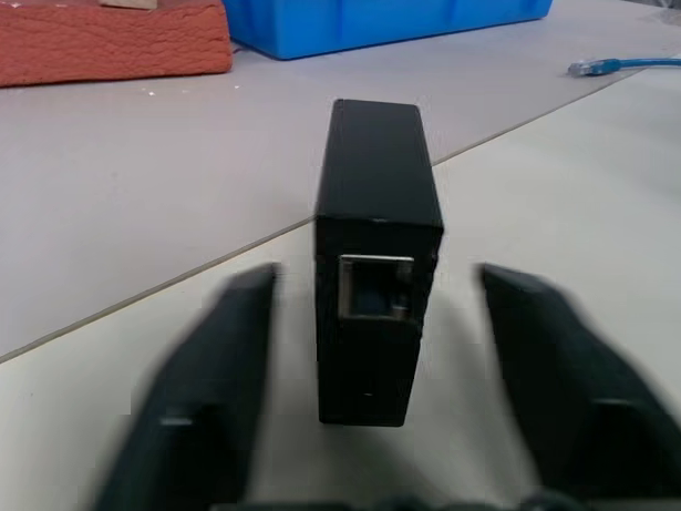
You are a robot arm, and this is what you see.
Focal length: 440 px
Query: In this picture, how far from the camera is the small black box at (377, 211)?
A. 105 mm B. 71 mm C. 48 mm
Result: B
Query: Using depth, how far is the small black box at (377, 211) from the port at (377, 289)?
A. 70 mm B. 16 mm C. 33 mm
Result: B
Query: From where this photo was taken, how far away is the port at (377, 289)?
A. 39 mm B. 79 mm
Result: B
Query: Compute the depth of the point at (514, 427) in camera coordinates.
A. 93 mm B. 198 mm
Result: A
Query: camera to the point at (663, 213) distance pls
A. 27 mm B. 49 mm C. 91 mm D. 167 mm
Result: D
